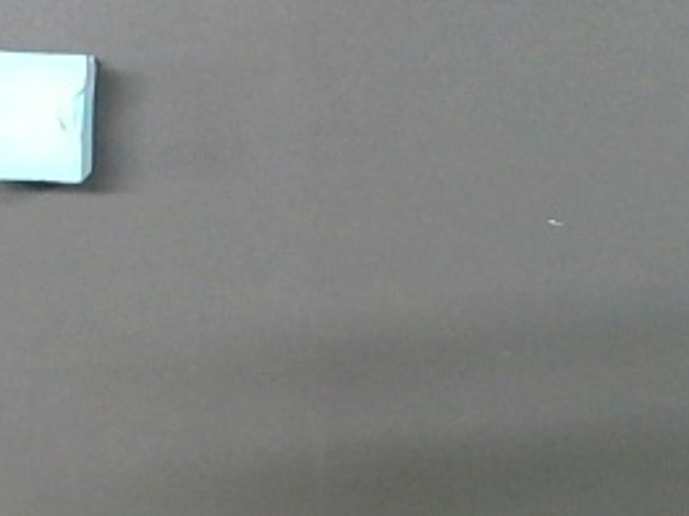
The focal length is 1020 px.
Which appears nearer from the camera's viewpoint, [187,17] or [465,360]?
[187,17]

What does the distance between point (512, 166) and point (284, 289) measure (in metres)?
0.14

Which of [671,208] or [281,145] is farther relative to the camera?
[671,208]

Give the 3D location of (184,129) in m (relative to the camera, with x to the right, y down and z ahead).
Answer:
(-0.088, -0.070, 0.558)

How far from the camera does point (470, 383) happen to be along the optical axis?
60.6 cm

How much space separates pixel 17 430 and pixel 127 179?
160mm

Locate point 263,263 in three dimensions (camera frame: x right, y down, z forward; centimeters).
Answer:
(-4.7, 0.3, 57.6)

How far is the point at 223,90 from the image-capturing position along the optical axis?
1.831 feet

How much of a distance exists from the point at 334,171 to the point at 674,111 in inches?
7.38

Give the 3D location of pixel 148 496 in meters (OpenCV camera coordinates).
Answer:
(-0.116, 0.141, 0.585)

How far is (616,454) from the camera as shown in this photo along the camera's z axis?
0.63 metres

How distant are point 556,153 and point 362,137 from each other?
10.7 centimetres

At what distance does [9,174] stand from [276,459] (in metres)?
0.23

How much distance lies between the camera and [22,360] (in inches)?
22.09

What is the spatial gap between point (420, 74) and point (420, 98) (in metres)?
0.01

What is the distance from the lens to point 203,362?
57.8cm

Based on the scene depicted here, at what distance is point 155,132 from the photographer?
21.87 inches

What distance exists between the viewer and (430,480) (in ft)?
2.00

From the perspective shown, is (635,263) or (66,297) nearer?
(66,297)

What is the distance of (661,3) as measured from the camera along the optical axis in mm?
590

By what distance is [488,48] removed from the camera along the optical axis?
0.58 metres
